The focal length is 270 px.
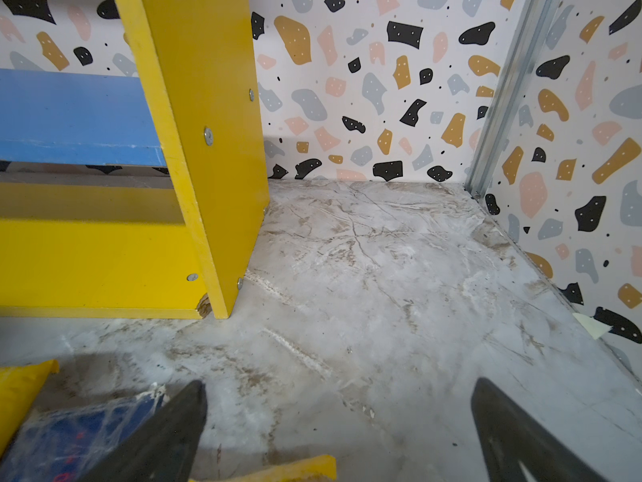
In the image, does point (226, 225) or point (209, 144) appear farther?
point (226, 225)

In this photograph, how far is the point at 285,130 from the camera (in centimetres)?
45.9

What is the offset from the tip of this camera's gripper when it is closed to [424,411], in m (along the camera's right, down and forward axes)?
(0.067, 0.062, 0.090)

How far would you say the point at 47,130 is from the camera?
0.572 feet

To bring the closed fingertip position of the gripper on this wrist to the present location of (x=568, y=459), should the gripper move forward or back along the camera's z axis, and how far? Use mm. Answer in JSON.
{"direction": "back", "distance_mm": 38}

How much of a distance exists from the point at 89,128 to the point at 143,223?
0.171 m

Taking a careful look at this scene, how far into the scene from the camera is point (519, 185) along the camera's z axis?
1.326 ft

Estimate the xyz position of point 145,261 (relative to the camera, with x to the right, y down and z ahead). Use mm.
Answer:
(-175, 19, 284)

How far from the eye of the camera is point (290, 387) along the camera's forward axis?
0.199 meters

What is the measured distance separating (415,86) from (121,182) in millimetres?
472

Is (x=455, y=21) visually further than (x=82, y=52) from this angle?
No

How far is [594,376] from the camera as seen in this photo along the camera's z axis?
0.200 meters

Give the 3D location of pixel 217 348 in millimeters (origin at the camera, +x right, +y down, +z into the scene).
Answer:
(-82, 80, 223)

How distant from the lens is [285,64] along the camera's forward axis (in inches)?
16.01

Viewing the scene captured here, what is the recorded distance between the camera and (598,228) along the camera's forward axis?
0.286 m

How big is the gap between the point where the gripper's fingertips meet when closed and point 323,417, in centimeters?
10.8

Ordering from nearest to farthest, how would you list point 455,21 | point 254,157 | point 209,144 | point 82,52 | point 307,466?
point 307,466 < point 209,144 < point 254,157 < point 455,21 < point 82,52

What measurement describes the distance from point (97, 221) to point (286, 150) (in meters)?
0.275

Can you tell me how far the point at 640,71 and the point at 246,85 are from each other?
0.397m

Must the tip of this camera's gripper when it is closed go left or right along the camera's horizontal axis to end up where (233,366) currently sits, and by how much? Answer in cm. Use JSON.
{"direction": "left", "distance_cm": 7.1}

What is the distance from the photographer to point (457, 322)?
24.0cm

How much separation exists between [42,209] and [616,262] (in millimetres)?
659

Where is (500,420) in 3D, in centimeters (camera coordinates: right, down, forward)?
(5.2, 4.8, 7.4)

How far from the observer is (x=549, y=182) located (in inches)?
13.79

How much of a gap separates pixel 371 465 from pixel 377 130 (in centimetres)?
42.7

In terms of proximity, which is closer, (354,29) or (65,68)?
(354,29)

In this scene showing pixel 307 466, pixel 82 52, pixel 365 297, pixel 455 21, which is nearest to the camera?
pixel 307 466
